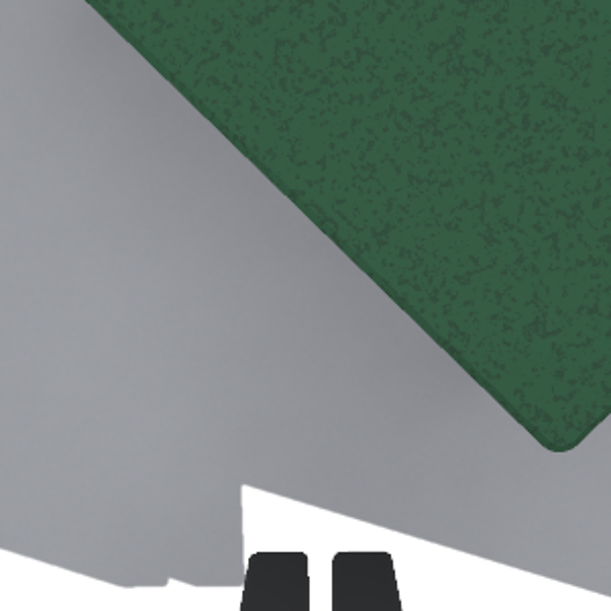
Q: How far from the camera would you say the surface at column 127, row 119 is? Give it in millimeters. No need to be exact. Format: JSON
A: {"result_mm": 150}
Q: How much distance separates the camera from the sponge at column 479, row 45? Give it in millimeters. No need to be exact. Format: JSON
A: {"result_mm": 110}
Q: The surface at column 428, row 453 — depth? Give it in millimeters. No need to be exact. Format: JSON
A: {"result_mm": 153}
Q: Along the viewing direction, how far away is the surface at column 426, row 461? Give it in millimeters. No need to be exact. Format: JSON
A: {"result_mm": 154}
Q: What's the depth to the surface at column 43, row 493? Give it in millimeters. No need to be exact. Format: JSON
A: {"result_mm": 155}
